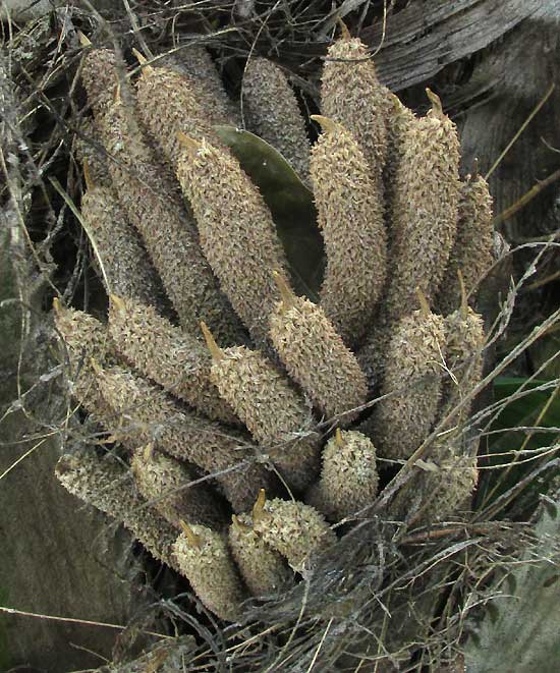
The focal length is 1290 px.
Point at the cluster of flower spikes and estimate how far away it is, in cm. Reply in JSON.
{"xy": [241, 326], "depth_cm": 36.5}
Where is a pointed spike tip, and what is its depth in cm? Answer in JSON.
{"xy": [283, 290], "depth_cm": 32.6}
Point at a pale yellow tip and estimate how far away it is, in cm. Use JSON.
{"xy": [211, 342], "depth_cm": 32.8}
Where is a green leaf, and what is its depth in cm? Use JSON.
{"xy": [283, 206], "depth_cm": 37.7}
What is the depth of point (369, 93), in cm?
35.3
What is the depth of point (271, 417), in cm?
33.4
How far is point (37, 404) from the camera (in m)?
0.391
